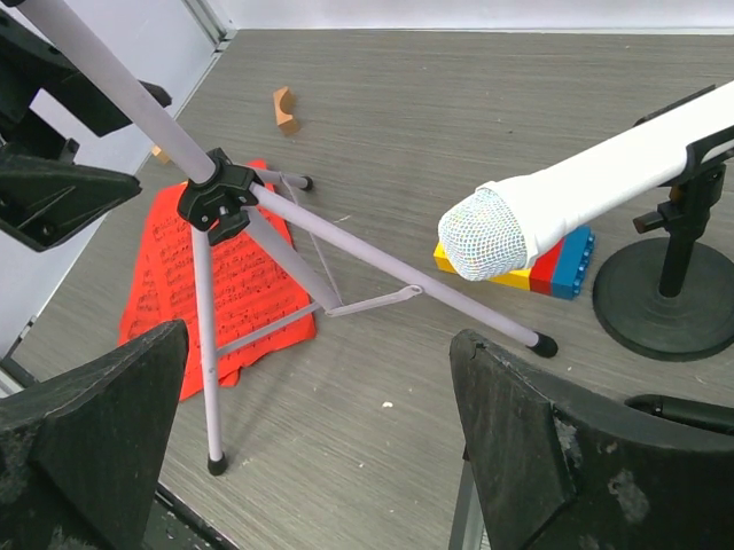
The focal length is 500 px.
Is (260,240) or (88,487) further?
(260,240)

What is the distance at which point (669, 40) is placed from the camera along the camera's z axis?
0.58 m

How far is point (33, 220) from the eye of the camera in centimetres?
27.5

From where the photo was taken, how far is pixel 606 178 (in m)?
0.26

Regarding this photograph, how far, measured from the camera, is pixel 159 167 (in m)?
0.81

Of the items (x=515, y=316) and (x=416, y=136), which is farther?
(x=416, y=136)

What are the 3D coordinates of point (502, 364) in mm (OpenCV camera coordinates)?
(29, 19, 109)

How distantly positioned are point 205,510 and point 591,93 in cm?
62.9

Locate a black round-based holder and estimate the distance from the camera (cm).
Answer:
(671, 298), 44.2 cm

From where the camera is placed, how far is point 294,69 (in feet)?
2.63

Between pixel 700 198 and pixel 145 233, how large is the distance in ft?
2.21

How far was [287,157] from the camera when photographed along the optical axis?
27.99 inches

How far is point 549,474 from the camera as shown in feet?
0.28

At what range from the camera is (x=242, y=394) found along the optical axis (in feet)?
1.82

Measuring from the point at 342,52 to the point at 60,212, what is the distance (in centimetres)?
60.4

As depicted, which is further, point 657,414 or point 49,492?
point 657,414

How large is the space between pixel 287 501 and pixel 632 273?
0.39m

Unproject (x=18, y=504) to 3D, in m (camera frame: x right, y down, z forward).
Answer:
(-0.048, 0.032, 0.064)
